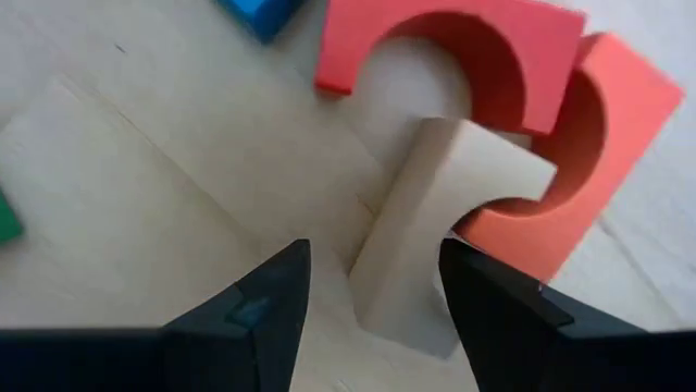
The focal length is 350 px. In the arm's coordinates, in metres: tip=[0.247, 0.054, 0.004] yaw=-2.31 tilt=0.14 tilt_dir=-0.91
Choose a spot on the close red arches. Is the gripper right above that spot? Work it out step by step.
Close red arches: pixel (522, 98)
Where the gripper would land: (380, 255)
Error right in the image ≈ 0.033 m
Error up in the image ≈ 0.047 m
Image right, in the arm's axes = (cos(yaw), sin(yaw)) = (cos(-2.31), sin(-2.31)) = (-0.674, -0.739)
Image up, in the arm's axes = (-sin(yaw), cos(yaw)) = (0.739, -0.674)
Move = error right × image right + error up × image up = 0.033 × (-0.674, -0.739) + 0.047 × (0.739, -0.674) = (0.012, -0.056) m
Goal = tip + move = (0.247, 0.054) + (0.012, -0.056) = (0.259, -0.002) m
Distance to move = √(0.012² + (-0.056)²) = 0.057 m
Lined up (within 0.02 m)? 0.057 ≥ 0.02, so no
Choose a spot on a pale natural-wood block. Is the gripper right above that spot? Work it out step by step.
Pale natural-wood block: pixel (436, 218)
Where the gripper would land: (380, 255)
Error right in the image ≈ 0.012 m
Error up in the image ≈ 0.016 m
Image right, in the arm's axes = (cos(yaw), sin(yaw)) = (cos(-2.31), sin(-2.31)) = (-0.674, -0.739)
Image up, in the arm's axes = (-sin(yaw), cos(yaw)) = (0.739, -0.674)
Move = error right × image right + error up × image up = 0.012 × (-0.674, -0.739) + 0.016 × (0.739, -0.674) = (0.004, -0.020) m
Goal = tip + move = (0.247, 0.054) + (0.004, -0.020) = (0.251, 0.034) m
Distance to move = √(0.004² + (-0.020)²) = 0.02040 m
Lined up (within 0.02 m)? 0.02040 ≥ 0.02, so no
